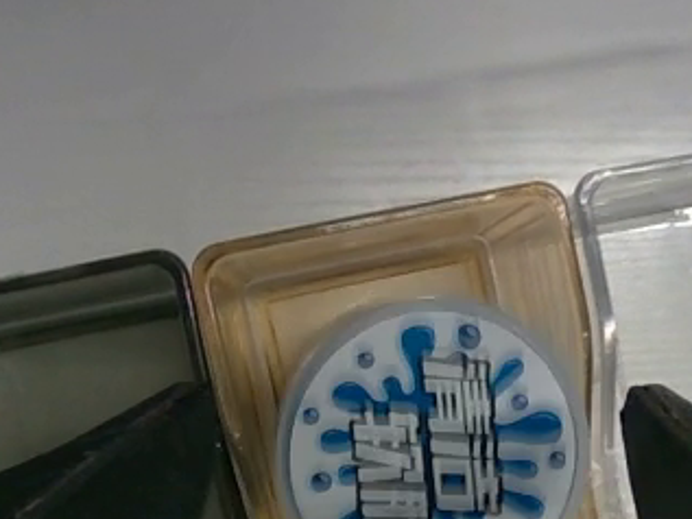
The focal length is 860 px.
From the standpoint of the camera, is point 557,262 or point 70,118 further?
point 70,118

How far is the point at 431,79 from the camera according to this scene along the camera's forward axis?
9.74 inches

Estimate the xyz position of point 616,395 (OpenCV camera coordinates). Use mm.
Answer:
(79, 40, 240)

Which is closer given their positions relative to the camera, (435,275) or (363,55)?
(435,275)

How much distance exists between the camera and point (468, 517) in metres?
0.166

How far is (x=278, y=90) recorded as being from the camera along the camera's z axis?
24.5 centimetres

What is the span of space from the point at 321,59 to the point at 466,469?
0.130 metres

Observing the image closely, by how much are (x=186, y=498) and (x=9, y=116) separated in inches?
5.64

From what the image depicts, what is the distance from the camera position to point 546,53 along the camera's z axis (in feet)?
0.818

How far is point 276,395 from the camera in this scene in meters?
0.175

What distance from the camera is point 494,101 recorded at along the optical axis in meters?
0.247

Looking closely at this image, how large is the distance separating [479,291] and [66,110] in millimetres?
131

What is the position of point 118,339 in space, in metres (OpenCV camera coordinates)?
(-0.060, 0.022, 0.237)

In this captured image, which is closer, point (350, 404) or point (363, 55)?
point (350, 404)

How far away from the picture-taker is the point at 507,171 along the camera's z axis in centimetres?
24.6

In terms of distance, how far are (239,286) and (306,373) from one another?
23 mm

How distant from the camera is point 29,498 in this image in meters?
0.097

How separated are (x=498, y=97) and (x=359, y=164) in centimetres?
4.5

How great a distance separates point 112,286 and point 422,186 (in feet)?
0.318

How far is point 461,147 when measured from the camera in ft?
0.807

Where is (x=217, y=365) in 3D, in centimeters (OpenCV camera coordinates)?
(-2.5, 2.1, 17.5)
